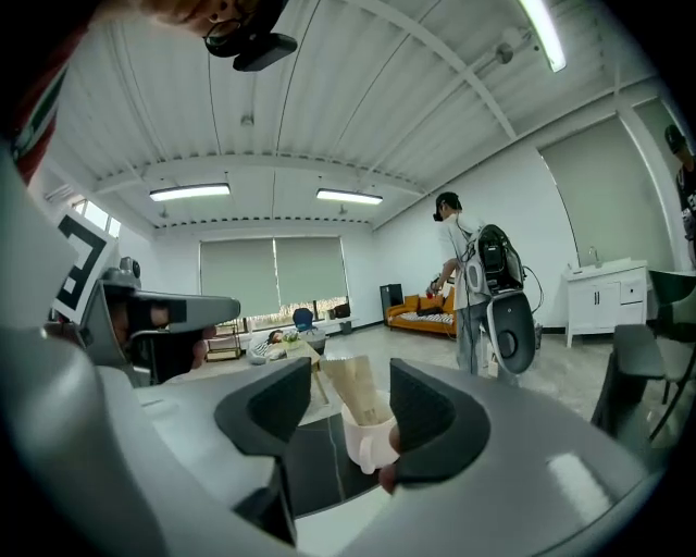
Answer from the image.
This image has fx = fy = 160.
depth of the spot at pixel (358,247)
About 4251 mm.
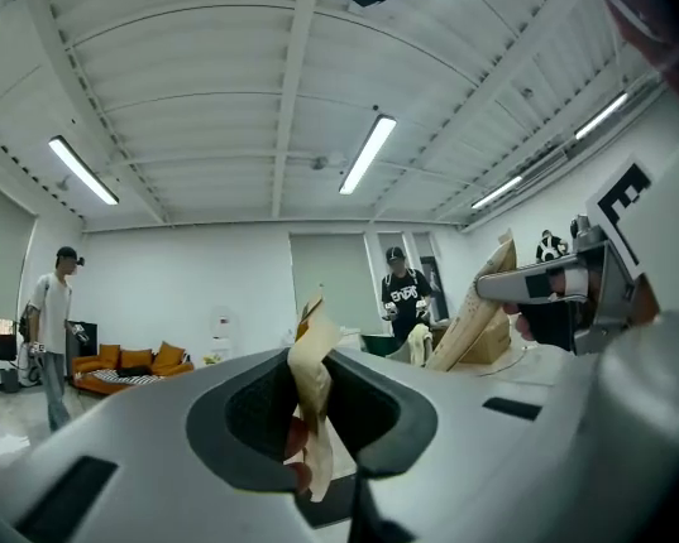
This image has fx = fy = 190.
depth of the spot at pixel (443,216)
About 3915 mm.
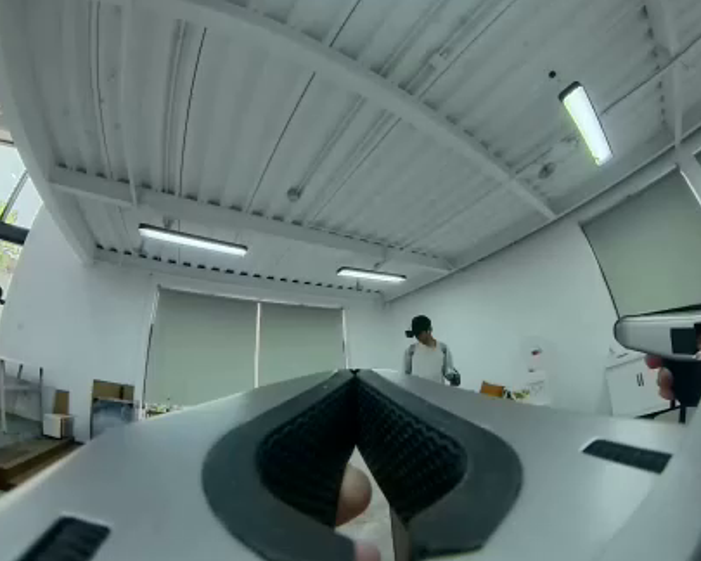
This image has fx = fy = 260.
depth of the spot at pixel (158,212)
About 2103 mm.
